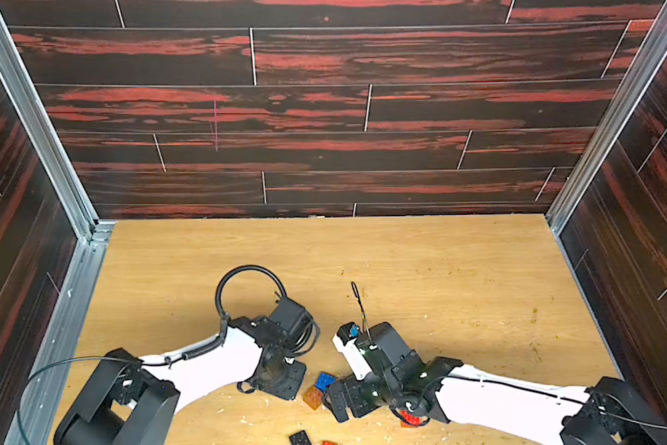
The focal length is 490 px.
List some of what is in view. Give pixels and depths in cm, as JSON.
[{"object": "black lego brick", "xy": [299, 441], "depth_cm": 87.1}]
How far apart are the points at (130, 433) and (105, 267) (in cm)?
75.4
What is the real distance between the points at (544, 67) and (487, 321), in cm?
51.3
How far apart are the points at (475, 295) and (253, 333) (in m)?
0.629
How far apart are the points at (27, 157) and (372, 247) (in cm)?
78.4
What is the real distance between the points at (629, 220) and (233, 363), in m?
0.847
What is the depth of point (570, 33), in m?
0.877
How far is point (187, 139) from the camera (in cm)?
105.4
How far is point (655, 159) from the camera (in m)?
0.914
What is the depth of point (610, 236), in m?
1.043
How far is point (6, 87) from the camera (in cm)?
93.2
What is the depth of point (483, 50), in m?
0.904
